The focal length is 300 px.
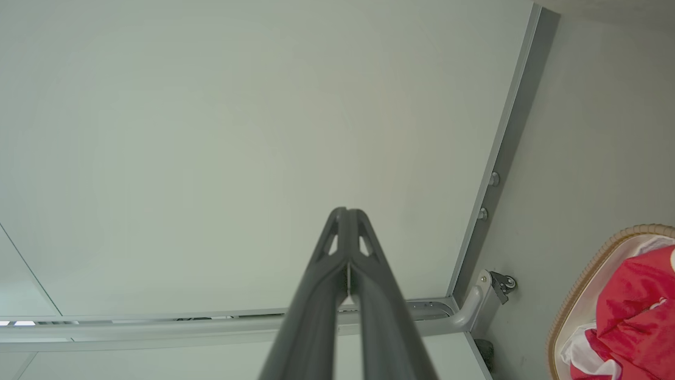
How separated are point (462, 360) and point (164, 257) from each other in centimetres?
79.2

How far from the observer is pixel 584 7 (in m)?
0.241

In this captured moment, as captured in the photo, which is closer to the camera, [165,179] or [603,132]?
[603,132]

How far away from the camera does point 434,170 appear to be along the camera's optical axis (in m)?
0.702

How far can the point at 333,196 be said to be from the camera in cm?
71.5

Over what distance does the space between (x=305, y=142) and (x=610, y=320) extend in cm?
56.0

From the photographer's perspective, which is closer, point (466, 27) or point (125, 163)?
point (466, 27)

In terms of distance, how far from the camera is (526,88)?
2.152 feet

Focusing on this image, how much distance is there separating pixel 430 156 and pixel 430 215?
0.170 m

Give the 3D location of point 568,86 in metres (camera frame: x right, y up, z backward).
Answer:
(0.445, 0.200, -0.558)

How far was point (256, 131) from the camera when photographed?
2.024 feet

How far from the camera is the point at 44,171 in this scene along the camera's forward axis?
593mm

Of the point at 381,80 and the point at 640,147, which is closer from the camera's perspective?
the point at 640,147

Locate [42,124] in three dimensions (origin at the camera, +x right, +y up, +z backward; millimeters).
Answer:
(-568, 126, -549)

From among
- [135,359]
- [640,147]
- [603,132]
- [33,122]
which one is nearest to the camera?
[640,147]

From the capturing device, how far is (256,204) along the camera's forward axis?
0.700 meters

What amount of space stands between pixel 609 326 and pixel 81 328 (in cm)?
107.8

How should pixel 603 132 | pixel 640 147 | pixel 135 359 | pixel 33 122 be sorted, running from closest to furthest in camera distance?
pixel 640 147
pixel 603 132
pixel 33 122
pixel 135 359

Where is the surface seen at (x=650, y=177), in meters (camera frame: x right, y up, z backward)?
(0.459, 0.018, -0.414)

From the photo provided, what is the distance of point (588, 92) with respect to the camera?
515mm

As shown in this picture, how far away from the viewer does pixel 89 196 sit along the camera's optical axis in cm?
63.3

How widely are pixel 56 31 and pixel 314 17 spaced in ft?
1.449

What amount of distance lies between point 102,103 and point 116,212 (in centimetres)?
25.0
